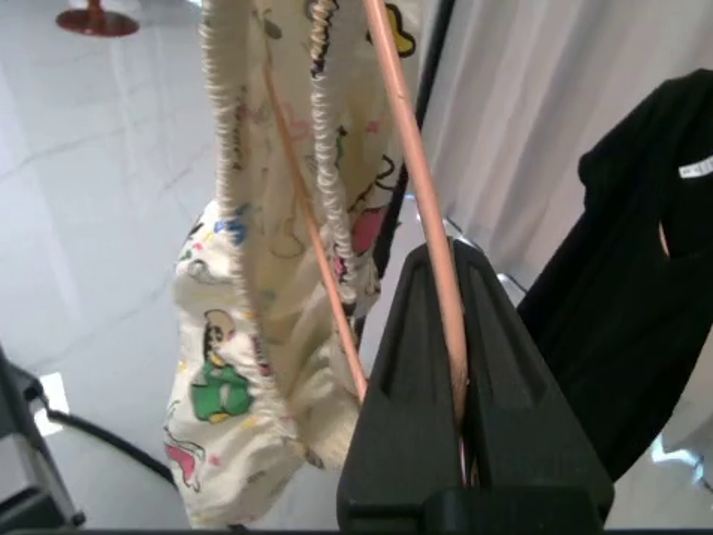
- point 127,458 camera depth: 3.7 feet.
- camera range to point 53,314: 4.4 feet.
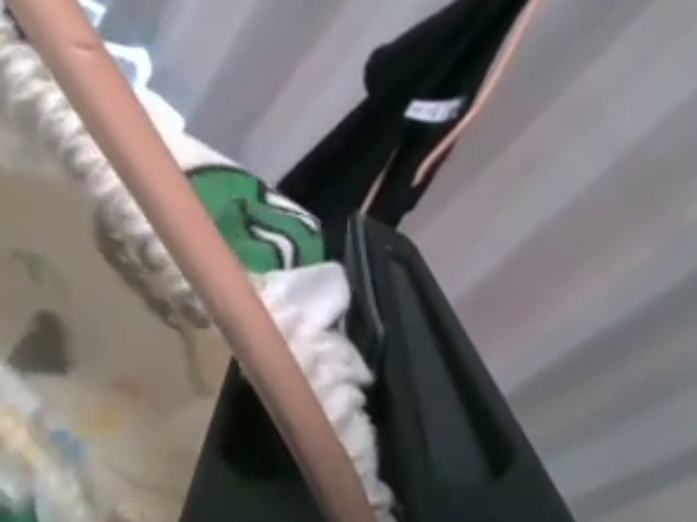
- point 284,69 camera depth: 5.0 feet.
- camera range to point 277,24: 4.9 feet.
